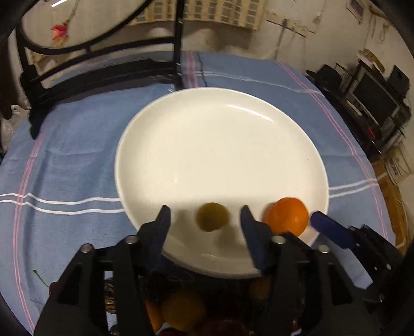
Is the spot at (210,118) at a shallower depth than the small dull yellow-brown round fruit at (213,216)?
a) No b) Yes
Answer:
a)
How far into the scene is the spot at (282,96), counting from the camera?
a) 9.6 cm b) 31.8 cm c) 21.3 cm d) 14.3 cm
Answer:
b)
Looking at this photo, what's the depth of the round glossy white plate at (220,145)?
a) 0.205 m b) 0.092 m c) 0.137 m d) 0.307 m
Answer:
a)
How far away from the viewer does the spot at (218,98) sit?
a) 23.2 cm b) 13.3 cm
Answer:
a)
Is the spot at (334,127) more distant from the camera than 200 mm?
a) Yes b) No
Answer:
a)
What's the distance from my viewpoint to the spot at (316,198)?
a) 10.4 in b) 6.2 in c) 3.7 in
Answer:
b)
